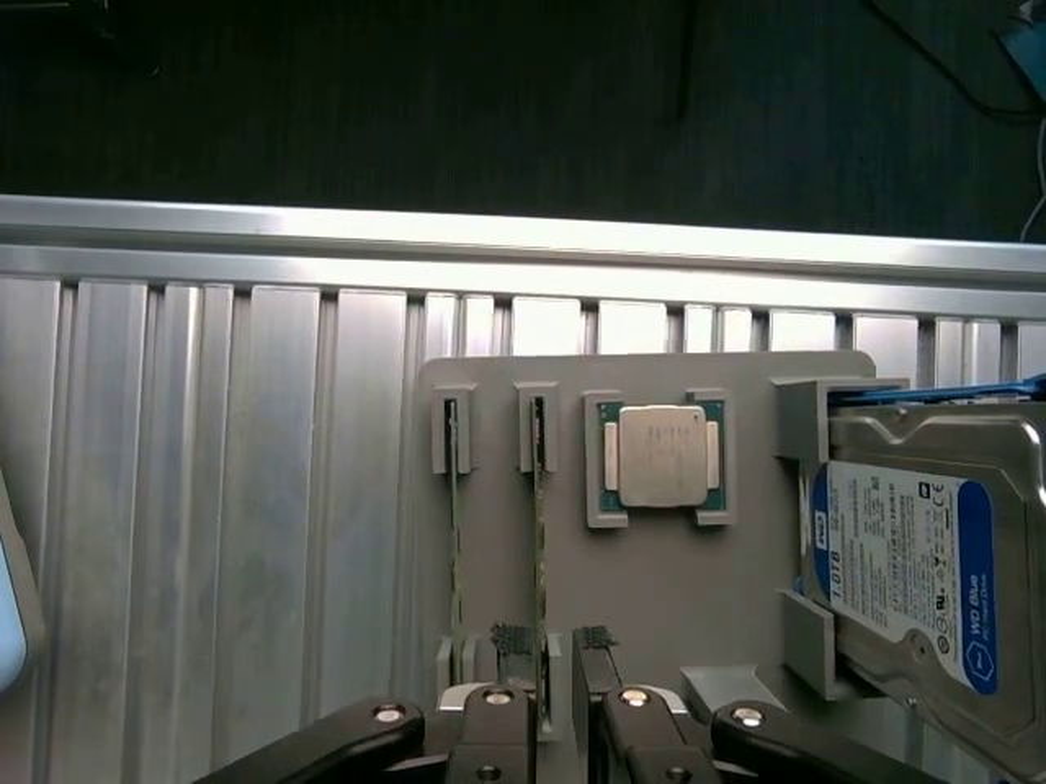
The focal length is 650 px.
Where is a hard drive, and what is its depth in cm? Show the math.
Location: (924, 559)
Opposite edges: (925, 405), (925, 717)
Span in pixels = 717 - 405 = 312 px
Real span: about 9.8 cm
Depth = focal length * real span / span in pixels = 650 * 9.8 / 312 = 20.4 cm
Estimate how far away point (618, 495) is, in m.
0.27
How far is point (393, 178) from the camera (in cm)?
113.7
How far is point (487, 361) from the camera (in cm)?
28.8
